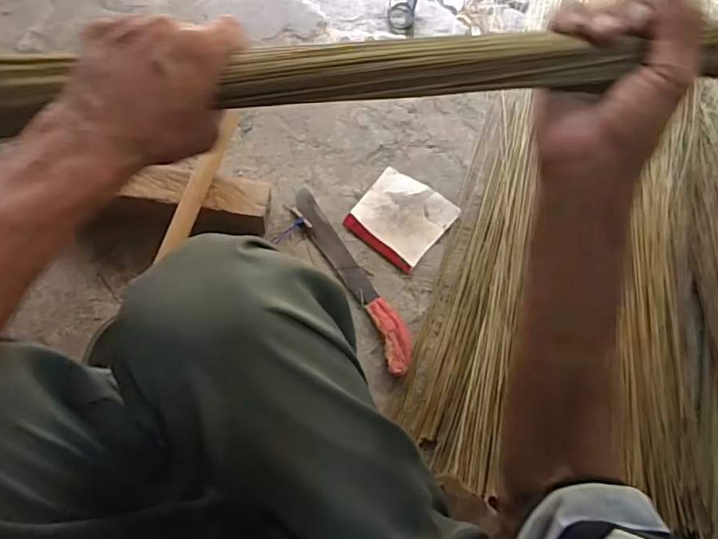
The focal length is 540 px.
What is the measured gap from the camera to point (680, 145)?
86.5 cm

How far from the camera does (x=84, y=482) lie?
362 millimetres

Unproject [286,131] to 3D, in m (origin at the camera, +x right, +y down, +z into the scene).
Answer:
(-0.118, -0.226, 0.862)

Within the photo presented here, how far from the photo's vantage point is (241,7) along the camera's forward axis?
885 millimetres

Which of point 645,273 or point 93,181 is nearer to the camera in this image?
point 93,181

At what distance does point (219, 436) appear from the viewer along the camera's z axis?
1.024 ft

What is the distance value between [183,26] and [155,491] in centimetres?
32.9

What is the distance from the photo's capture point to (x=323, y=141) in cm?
85.9

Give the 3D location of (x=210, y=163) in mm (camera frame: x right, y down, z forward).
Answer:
(-200, -142, 710)

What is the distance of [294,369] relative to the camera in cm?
31.9

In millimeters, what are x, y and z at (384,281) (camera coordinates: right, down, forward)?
(38, 17, 814)

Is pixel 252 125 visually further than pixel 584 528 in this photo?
Yes

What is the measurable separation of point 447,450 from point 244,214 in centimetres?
42.5

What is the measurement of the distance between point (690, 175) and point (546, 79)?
2.209ft

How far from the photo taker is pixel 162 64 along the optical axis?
32.2 centimetres

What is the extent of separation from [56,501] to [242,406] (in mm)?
148

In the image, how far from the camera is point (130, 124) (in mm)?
318

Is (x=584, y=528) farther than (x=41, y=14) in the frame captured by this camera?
No

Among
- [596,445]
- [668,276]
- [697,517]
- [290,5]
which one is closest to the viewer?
[596,445]

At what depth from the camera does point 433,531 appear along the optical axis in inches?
18.57

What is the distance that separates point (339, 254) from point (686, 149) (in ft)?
1.935

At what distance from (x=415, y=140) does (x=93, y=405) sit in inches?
25.14

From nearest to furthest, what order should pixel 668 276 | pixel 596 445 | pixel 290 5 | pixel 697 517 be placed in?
pixel 596 445, pixel 697 517, pixel 668 276, pixel 290 5
